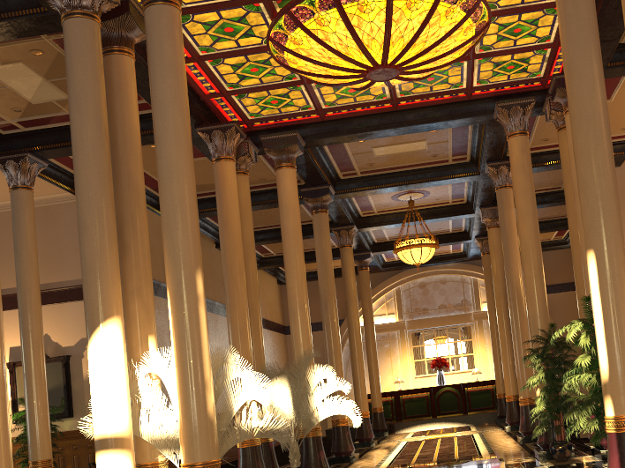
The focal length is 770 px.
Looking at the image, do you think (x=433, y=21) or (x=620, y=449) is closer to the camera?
(x=620, y=449)

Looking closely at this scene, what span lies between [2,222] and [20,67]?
7.05 meters

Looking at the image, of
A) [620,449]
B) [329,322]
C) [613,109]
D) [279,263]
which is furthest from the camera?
[279,263]

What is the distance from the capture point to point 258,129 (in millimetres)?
13785

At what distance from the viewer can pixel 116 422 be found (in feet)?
23.8

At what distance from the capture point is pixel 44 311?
16659 millimetres

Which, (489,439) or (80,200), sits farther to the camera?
(489,439)

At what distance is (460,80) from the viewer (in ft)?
41.2

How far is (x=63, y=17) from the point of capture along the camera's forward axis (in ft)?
26.8

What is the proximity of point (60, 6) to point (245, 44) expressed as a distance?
3.08 meters

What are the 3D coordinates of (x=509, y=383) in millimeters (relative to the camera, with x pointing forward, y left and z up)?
(19098, -5128, -3825)

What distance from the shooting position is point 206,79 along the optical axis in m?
11.8

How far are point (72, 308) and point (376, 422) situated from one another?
423 inches

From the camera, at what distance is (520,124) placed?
12.8m

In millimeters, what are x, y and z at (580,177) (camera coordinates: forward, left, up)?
(6974, -2449, 524)

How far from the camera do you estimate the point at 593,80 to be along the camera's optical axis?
7.03m

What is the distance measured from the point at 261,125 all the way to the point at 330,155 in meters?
2.33

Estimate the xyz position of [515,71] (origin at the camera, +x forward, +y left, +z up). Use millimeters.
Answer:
(12387, -3202, 2558)

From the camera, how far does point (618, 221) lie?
678 centimetres

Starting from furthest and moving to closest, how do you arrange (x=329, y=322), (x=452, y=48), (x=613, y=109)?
(x=329, y=322) > (x=613, y=109) > (x=452, y=48)

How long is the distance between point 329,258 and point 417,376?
514 inches

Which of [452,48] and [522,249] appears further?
[522,249]

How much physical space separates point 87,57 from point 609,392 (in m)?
5.92
